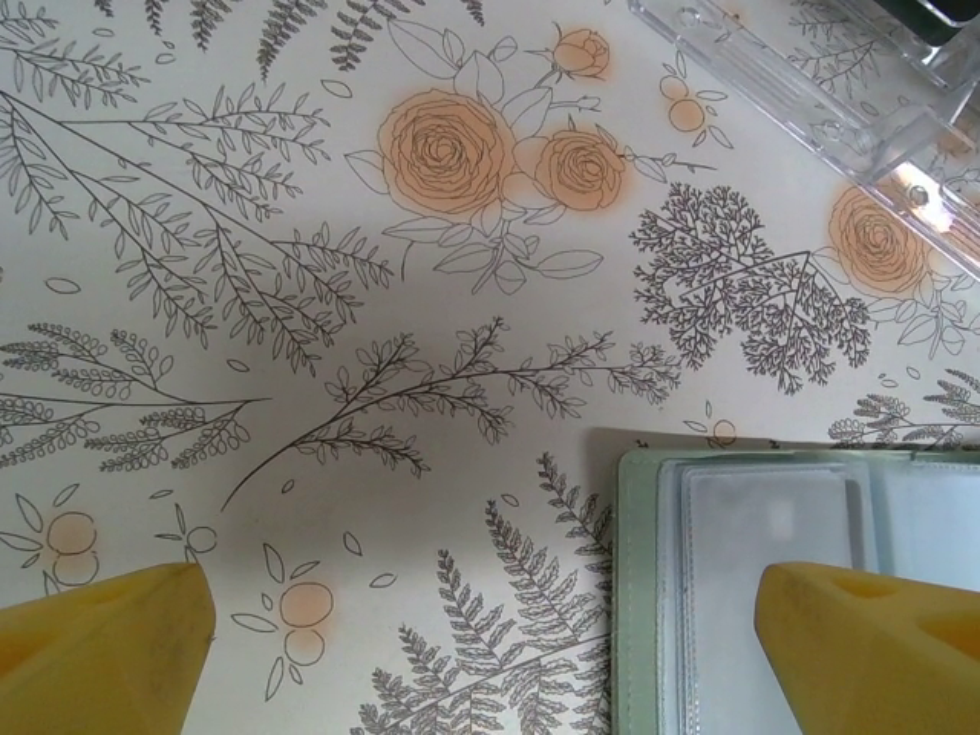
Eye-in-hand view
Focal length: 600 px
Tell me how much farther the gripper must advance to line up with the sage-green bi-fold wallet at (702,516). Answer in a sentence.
Along the gripper's pointing direction, the sage-green bi-fold wallet at (702,516) lies ahead of the fingertips by 57 millimetres.
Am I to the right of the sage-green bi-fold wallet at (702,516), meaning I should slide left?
No.
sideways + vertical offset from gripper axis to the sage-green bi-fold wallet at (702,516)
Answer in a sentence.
In the gripper's frame, pointing the fingers straight at the sage-green bi-fold wallet at (702,516) calls for a shift of 54 millimetres to the right and 34 millimetres down.
